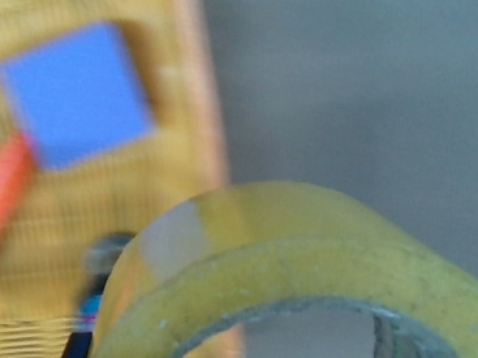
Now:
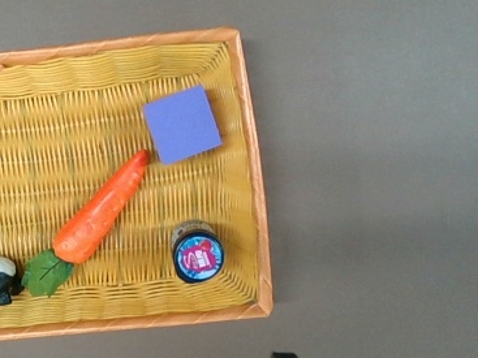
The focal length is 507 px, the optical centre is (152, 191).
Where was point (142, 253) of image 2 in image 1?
[46, 279]
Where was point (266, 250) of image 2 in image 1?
hidden
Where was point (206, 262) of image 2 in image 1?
hidden
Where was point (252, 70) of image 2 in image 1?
out of view
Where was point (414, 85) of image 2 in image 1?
out of view
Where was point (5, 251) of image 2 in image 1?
out of view
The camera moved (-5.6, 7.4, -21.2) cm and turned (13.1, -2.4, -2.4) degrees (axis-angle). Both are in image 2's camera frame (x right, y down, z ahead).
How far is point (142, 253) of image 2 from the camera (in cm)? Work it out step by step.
In image 1: (46, 279)
Lens distortion: small
With the camera's turn undone = (46, 279) rotated by (-13.1, 2.4, 2.4) degrees = (55, 400)
Disparity in y = 400 - 253 = 147 px
Pixels from centre = 400 - 191 = 209 px
Depth = (focal length * move down - pixels from centre * move ahead) / disparity = (507 * 7.4 - 209 * (-21.2)) / 147 = (3751.8 - (-4430.8)) / 147 = 8182.6 / 147 = 55.7 cm
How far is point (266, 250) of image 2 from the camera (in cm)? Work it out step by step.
In image 1: hidden, so can't triangulate
Estimated depth ~ 49.0 cm
